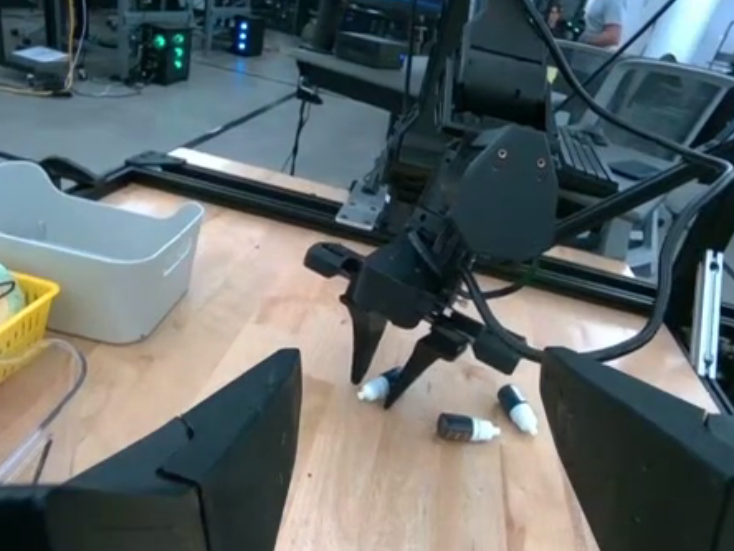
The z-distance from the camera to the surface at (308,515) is 33.4 cm.
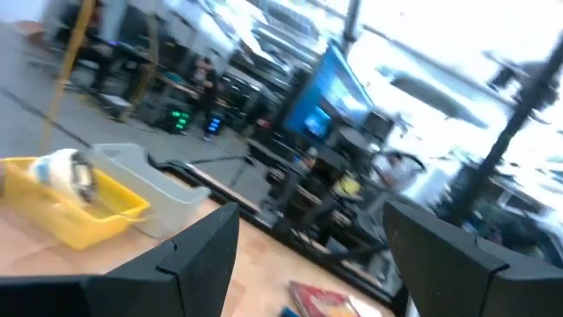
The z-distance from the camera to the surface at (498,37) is 339.7 cm.
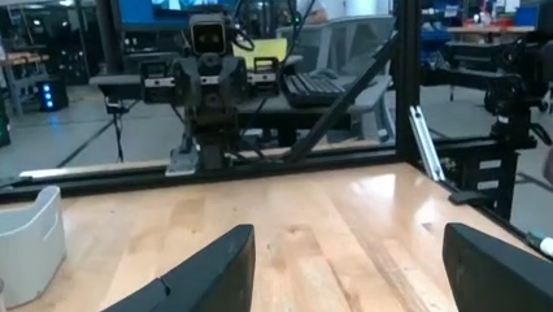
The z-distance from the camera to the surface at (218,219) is 59.9 cm.
